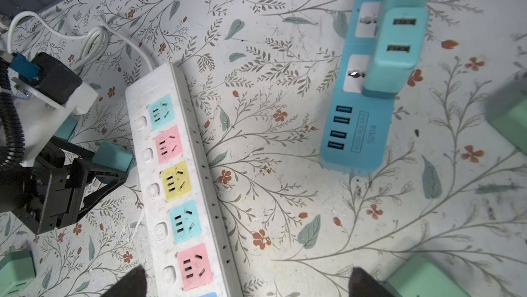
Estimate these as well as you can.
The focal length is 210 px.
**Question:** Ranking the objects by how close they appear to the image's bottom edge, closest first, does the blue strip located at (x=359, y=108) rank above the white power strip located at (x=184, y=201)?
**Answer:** No

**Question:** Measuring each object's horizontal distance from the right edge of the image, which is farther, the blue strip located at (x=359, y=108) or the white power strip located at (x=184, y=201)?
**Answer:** The white power strip

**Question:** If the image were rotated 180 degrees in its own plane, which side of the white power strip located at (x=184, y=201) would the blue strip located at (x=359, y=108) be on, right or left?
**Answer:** Left

